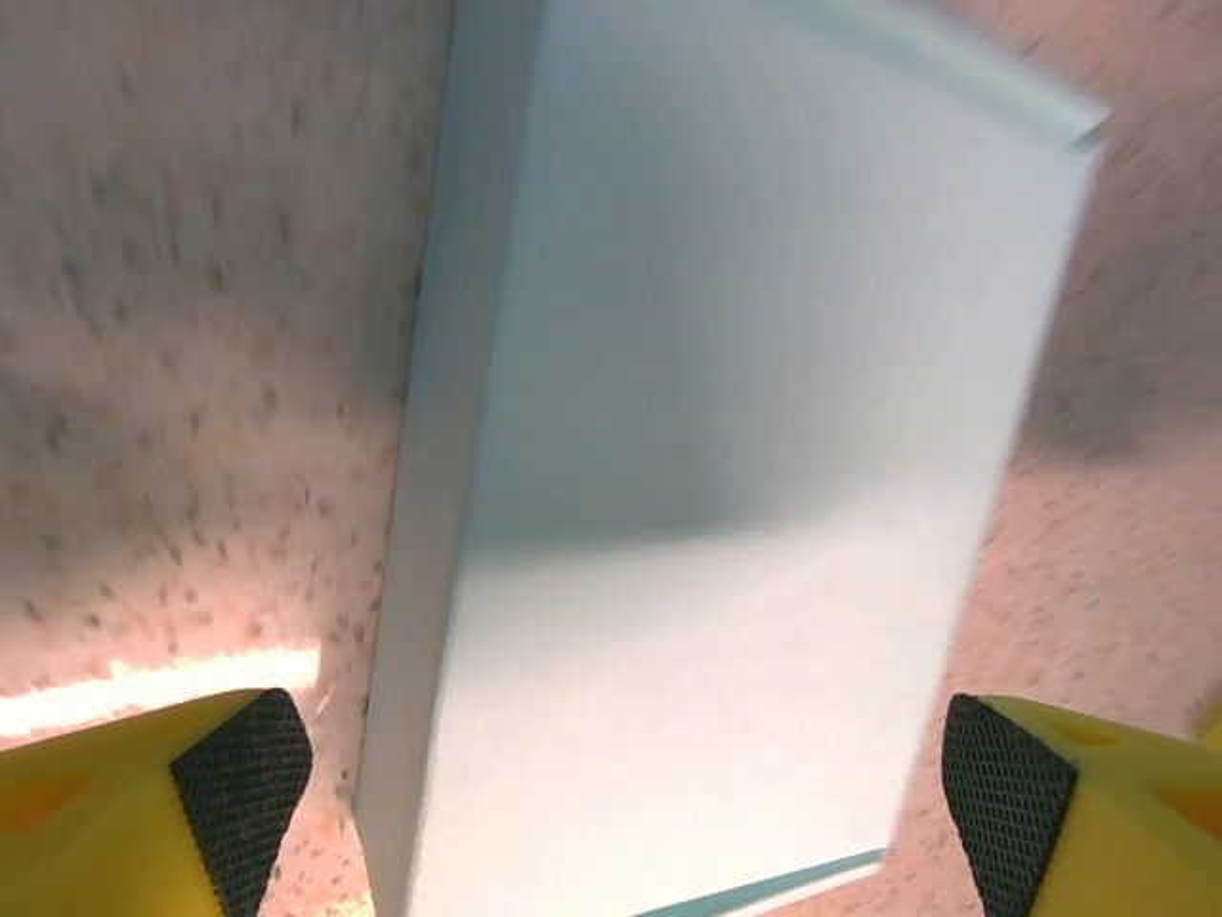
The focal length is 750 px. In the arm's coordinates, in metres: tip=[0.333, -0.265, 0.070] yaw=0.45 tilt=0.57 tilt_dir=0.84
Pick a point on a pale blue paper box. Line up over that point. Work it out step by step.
Pale blue paper box: pixel (707, 440)
Where the gripper would land: (566, 673)
Error right in the image ≈ 0.022 m
Error up in the image ≈ 0.032 m
Image right, in the arm's axes = (cos(yaw), sin(yaw)) = (cos(0.45), sin(0.45)) = (0.900, 0.435)
Image up, in the arm's axes = (-sin(yaw), cos(yaw)) = (-0.435, 0.900)
Move = error right * image right + error up * image up = 0.022 * (0.900, 0.435) + 0.032 * (-0.435, 0.900) = (0.006, 0.038) m
New position = tip + move = (0.333, -0.265) + (0.006, 0.038) = (0.339, -0.227) m
Length of the move = sqrt(0.006^2 + 0.038^2) = 0.038 m
Lined up to begin with (within 0.02 m)? 0.038 >= 0.02, so no
